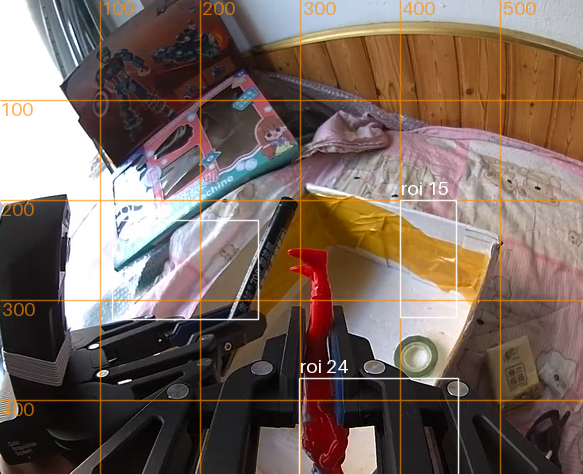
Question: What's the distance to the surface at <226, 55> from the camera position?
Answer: 56.0 centimeters

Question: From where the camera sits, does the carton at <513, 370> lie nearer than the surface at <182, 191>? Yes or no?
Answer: yes

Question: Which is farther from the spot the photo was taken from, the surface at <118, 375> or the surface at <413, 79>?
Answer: the surface at <413, 79>

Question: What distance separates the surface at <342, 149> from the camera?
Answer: 48.6 centimeters

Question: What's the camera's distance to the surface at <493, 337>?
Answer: 22.9 centimeters

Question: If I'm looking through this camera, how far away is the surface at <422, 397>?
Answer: 6.2 centimeters

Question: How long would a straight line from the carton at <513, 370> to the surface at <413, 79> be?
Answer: 50.9 centimeters

